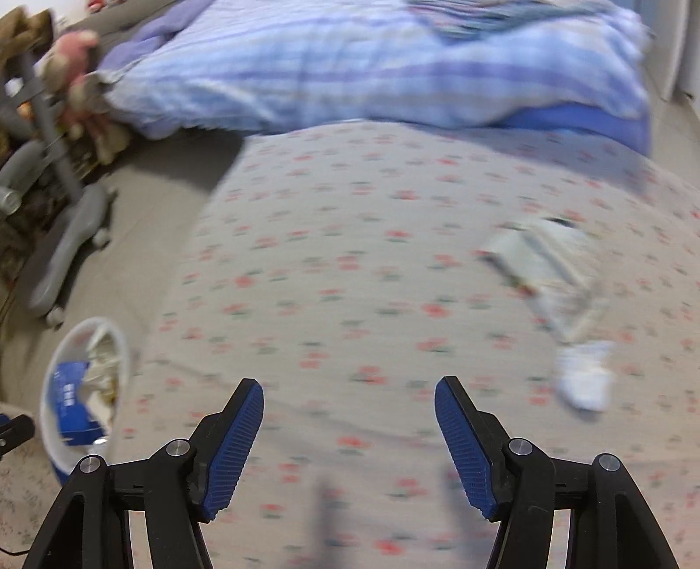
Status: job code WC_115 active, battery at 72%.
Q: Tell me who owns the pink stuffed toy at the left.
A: I can't tell who owns it from the photo.
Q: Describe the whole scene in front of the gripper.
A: A pale surface covered with a flower-patterned sheet fills most of the view, with a couple of whitish crumpled items lying on its right side. Behind it is a bed with blue and white bedding, and to the left are soft toys, a grey wheeled base and a bin with rubbish in it. Two black gripper fingers with blue pads reach in from the bottom.
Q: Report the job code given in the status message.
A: The job code is WC_115.
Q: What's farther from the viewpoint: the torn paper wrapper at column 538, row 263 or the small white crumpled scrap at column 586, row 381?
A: torn paper wrapper
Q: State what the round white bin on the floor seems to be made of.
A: It seems to be made of plastic.
